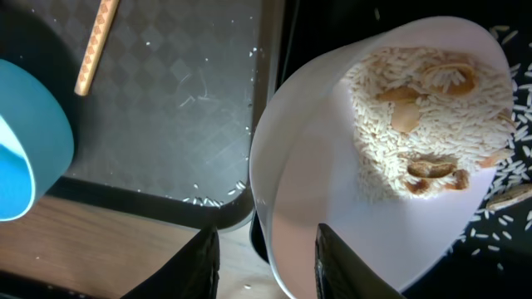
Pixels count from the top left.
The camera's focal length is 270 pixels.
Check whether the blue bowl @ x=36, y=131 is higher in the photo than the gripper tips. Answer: Yes.
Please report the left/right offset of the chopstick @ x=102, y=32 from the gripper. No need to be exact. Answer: For the chopstick @ x=102, y=32: 4 inches to the left.
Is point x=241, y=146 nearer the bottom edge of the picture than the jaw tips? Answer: No.
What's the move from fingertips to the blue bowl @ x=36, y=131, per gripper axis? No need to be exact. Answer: It's 6 inches to the left, 0 inches up and 3 inches forward.
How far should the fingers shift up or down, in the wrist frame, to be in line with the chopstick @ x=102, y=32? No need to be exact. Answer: 3 inches up in the tool frame.
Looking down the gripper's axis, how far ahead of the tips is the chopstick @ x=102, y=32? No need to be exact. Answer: 4 inches.
